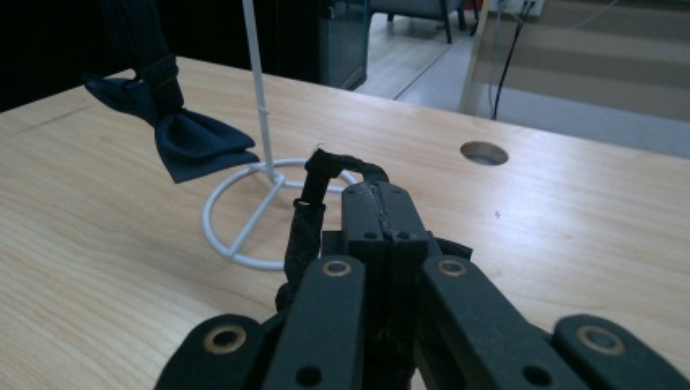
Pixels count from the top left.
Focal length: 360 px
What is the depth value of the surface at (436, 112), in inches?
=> I'd estimate 18 inches.
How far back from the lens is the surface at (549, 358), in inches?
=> I'd estimate 2 inches.
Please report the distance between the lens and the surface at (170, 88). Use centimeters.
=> Approximately 18 centimeters.
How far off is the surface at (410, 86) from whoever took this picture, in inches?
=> Somewhere near 86 inches.
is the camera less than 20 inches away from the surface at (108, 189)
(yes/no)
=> Yes.
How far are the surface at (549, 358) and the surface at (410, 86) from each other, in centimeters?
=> They're about 227 centimeters apart.
